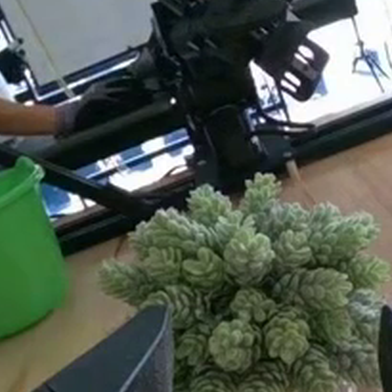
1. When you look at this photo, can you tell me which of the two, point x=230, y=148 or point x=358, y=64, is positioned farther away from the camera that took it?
point x=358, y=64
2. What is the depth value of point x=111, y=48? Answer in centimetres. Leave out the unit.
343.4
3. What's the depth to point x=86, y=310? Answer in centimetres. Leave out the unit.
60.4
